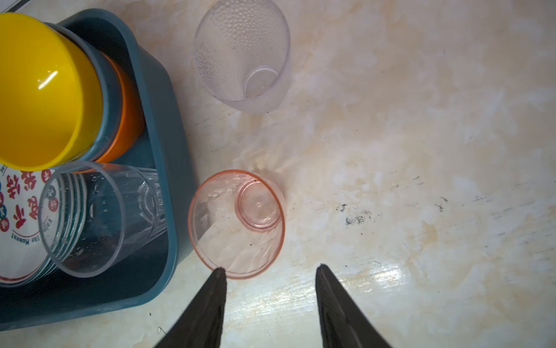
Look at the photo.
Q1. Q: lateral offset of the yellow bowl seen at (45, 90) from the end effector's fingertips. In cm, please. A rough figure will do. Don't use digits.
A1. Twenty-one centimetres left

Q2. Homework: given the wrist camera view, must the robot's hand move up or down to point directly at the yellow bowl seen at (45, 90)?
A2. Up

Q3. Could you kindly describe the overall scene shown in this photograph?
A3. The photograph shows a pale, mottled surface with two transparent cups on it, one of which has a pinkish rim. To the left, a container holds stacked bowls, plates and another clear cup. Two dark gripper fingers extend into view from the bottom edge.

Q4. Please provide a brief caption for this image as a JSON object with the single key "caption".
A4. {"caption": "Transparent cups beside a container of dishes on a pale surface"}

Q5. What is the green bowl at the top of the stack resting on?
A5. The top bowl is yellow; it rests on other bowls.

